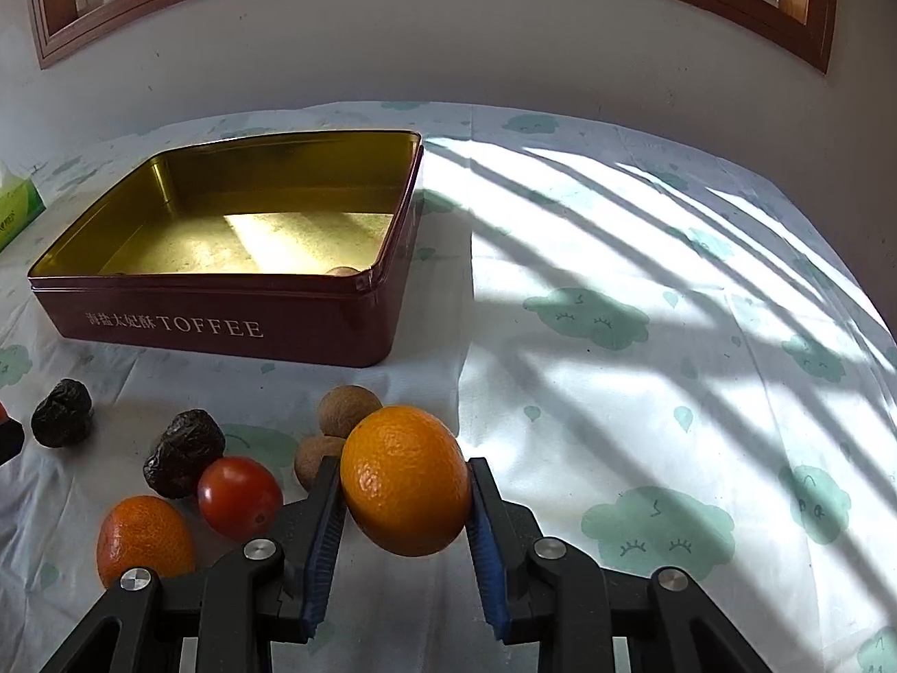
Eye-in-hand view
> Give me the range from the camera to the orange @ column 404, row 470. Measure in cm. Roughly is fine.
about 10 centimetres
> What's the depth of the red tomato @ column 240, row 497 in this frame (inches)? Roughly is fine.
about 5 inches
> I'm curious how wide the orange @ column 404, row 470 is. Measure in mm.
about 30 millimetres
